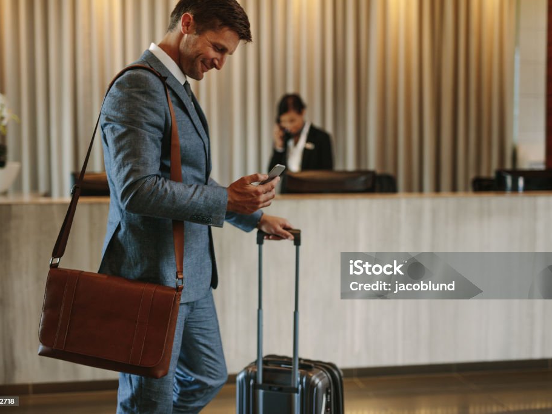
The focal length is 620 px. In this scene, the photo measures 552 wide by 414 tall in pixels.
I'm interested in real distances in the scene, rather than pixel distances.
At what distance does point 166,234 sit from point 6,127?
476 cm

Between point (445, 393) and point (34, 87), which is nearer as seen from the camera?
point (445, 393)

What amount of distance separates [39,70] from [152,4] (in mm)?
1204

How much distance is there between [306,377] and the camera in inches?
72.7

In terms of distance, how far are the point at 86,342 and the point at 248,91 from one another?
477 centimetres

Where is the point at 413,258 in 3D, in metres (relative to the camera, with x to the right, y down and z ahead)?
(0.65, 0.24, 2.92)

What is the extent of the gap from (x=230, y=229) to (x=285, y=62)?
3.59m

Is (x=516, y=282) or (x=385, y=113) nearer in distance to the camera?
(x=516, y=282)

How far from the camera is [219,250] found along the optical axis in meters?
2.83

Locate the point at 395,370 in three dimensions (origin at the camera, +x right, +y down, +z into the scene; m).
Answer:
(0.60, 0.82, 3.12)

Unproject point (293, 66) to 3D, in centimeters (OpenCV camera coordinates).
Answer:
(17, -137, 606)

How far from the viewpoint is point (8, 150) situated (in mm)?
5684

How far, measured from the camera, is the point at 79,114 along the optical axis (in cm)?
579

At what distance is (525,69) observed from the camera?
651 cm

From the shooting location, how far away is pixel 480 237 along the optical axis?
2980 millimetres

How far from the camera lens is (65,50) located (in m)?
5.73

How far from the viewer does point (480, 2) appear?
20.7 feet

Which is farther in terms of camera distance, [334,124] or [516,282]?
[334,124]

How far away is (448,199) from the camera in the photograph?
298cm

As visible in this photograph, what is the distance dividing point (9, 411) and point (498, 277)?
2296 millimetres

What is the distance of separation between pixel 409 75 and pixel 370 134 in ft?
2.38
